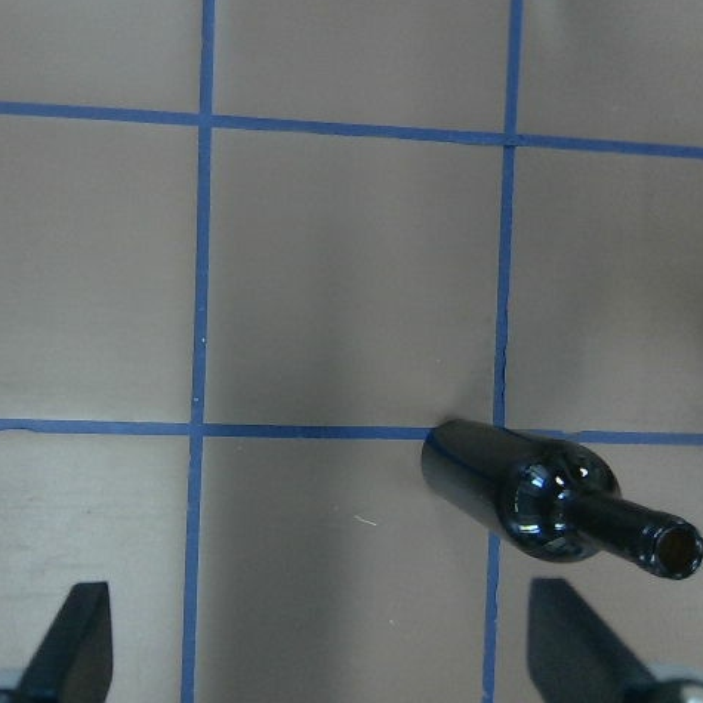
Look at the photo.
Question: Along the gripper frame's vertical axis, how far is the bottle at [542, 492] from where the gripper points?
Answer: 4.7 cm down

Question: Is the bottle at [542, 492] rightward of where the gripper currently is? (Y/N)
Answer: Y

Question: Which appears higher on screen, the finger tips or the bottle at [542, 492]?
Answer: the bottle at [542, 492]

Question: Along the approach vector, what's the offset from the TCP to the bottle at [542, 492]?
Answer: 22.0 cm

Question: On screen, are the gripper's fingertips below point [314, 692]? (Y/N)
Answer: N

